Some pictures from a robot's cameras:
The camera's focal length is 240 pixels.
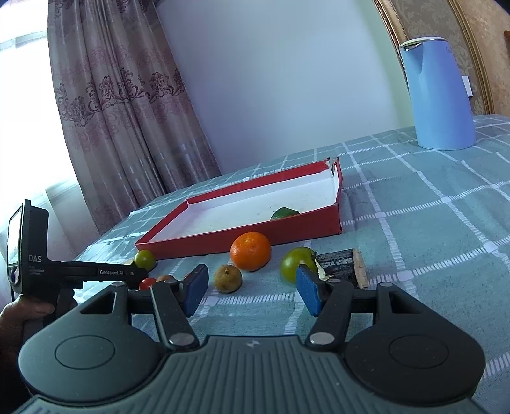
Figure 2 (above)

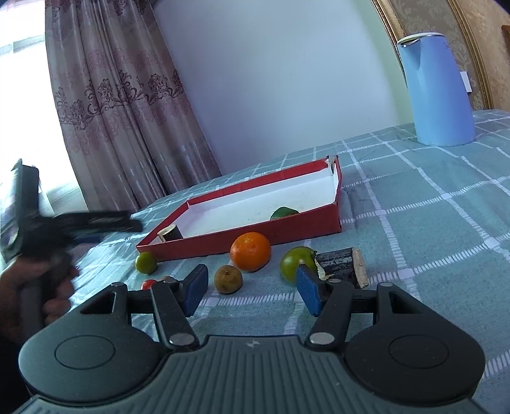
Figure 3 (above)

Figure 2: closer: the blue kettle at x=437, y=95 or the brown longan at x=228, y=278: The brown longan
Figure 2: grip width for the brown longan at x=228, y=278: 1 inch
